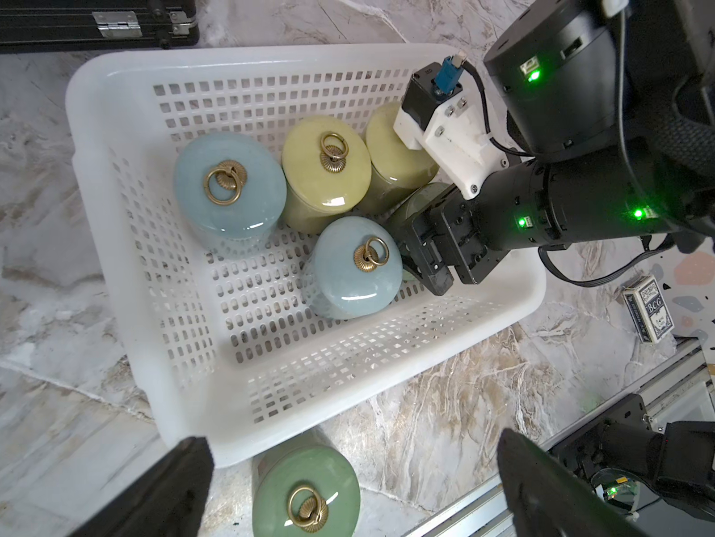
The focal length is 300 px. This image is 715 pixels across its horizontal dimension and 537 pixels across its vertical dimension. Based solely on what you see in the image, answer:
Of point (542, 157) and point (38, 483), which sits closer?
point (542, 157)

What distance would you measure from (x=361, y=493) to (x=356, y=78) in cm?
38.9

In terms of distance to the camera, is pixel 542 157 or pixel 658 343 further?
pixel 658 343

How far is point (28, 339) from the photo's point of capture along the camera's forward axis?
24.0 centimetres

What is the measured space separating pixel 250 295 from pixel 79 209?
16.2 centimetres

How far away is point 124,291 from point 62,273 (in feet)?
0.443

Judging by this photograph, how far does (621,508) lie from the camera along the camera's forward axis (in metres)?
0.417

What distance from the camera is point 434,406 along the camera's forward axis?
351 mm

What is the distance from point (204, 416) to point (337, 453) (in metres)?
0.100

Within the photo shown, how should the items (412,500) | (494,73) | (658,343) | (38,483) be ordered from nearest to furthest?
1. (494,73)
2. (38,483)
3. (412,500)
4. (658,343)

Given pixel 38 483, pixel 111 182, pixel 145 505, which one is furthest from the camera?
pixel 38 483

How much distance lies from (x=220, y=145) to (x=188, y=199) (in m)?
0.044

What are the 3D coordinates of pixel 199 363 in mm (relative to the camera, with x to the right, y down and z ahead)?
(-123, 69, 231)

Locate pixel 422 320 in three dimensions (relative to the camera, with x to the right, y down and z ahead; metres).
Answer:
(0.068, 0.051, 0.312)

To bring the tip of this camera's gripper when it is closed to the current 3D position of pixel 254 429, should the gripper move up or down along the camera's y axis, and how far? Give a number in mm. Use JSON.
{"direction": "down", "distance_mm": 47}

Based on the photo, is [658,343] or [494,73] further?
[658,343]

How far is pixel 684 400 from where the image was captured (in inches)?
20.02

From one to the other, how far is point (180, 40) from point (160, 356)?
0.298 meters

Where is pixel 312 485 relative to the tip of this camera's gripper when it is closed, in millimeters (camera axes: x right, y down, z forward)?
(-32, 91, 115)

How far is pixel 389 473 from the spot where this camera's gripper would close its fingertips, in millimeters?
276

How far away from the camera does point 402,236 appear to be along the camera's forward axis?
0.250m

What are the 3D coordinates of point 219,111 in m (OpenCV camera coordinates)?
(-0.115, -0.122, 0.253)

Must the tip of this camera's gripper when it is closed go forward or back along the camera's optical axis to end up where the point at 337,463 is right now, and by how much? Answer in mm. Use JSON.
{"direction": "forward", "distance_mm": 127}

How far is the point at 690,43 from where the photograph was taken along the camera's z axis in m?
0.111

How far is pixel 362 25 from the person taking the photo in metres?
0.403

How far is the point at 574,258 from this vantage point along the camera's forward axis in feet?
1.557

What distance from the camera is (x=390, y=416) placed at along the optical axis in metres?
0.331
